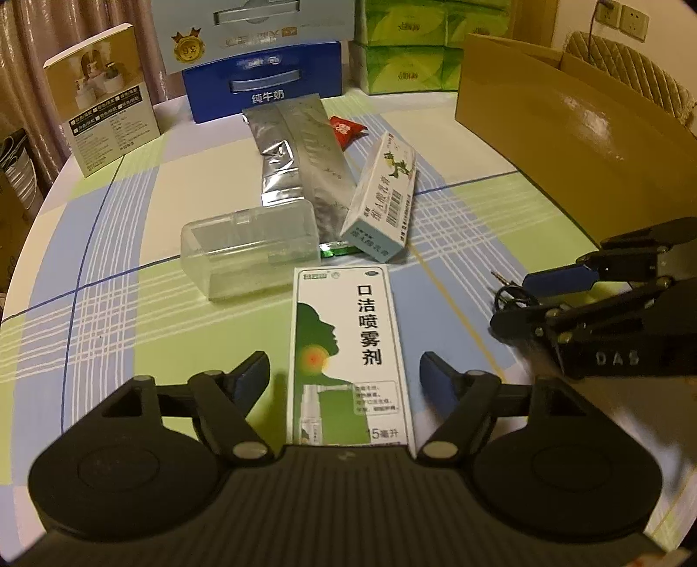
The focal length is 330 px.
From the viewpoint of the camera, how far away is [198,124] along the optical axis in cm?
40.3

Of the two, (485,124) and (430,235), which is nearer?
(430,235)

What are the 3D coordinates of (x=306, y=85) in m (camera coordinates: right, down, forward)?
(-0.059, -0.284, 0.417)

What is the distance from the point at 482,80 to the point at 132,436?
429 mm

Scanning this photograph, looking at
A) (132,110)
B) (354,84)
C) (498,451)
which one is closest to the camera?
(498,451)

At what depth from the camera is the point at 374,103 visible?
0.426 meters

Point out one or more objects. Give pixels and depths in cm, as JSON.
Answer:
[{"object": "pale carton", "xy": [257, 26], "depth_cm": 32.4}, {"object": "spray box", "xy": [348, 357], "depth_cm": 14.8}, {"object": "worktop", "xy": [479, 209], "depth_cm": 27.6}]

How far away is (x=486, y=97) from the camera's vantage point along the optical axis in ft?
1.047

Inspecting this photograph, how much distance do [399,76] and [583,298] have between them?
413mm

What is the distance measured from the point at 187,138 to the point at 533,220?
16.97 inches

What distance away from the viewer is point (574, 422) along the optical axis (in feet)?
0.193

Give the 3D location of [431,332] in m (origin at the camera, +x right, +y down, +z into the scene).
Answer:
(0.053, 0.034, 0.198)

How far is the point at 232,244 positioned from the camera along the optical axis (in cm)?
18.7

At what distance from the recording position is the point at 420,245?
0.813 ft

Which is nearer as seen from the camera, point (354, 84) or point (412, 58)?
point (412, 58)

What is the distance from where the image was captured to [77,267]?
0.236 m

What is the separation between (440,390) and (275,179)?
0.187 meters

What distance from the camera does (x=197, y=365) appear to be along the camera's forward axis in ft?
0.606
